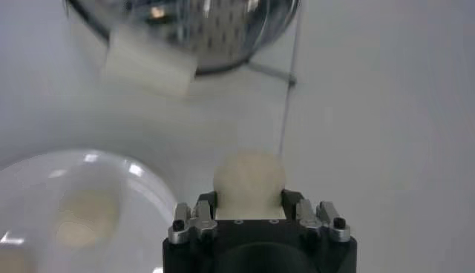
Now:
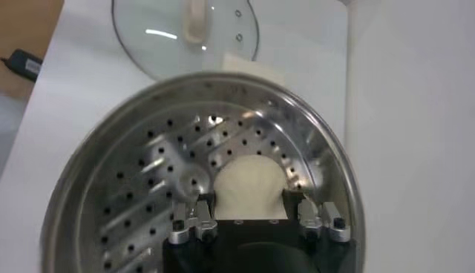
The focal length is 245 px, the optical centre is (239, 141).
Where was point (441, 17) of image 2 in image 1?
out of view
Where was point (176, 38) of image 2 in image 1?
out of view
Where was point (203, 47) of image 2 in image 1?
out of view
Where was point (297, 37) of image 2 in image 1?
out of view
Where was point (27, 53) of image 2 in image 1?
out of view
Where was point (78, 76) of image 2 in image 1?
out of view
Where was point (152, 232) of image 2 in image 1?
out of view
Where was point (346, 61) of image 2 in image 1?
out of view
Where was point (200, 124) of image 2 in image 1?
out of view
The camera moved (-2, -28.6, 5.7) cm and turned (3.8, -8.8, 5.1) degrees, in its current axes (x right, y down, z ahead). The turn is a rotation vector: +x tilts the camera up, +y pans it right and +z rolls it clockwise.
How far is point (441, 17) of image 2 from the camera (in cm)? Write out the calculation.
Match in image 1: out of view, so can't triangulate
Depth ≈ 41.6 cm
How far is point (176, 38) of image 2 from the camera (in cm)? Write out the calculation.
Match in image 1: out of view, so can't triangulate
Depth ≈ 46.4 cm
